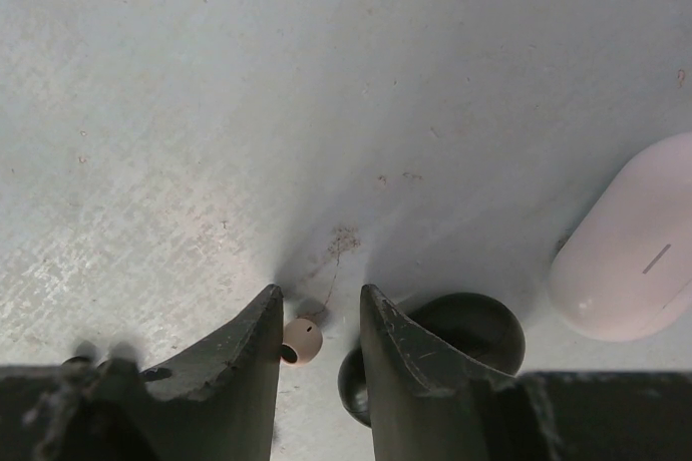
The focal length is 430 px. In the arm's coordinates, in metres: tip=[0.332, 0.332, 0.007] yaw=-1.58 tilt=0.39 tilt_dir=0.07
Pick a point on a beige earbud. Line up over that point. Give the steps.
Beige earbud: at (301, 335)
Where the gripper would land: (319, 291)
Error right in the picture ≈ -0.007 m
Error up in the picture ≈ -0.014 m
Picture right, in the arm's axes = (cos(yaw), sin(yaw)) = (cos(-1.58), sin(-1.58)) = (-0.009, -1.000)
Picture up, in the arm's axes = (-sin(yaw), cos(yaw)) = (1.000, -0.009)
Move = error right × picture right + error up × picture up = -0.007 × (-0.009, -1.000) + (-0.014) × (1.000, -0.009) = (-0.014, 0.007) m
New position = tip + move = (0.332, 0.332) + (-0.014, 0.007) = (0.318, 0.339) m
Length of the move = √((-0.014)² + 0.007²) = 0.016 m
Lined up to begin with (within 0.02 m)? 0.016 < 0.02, so yes
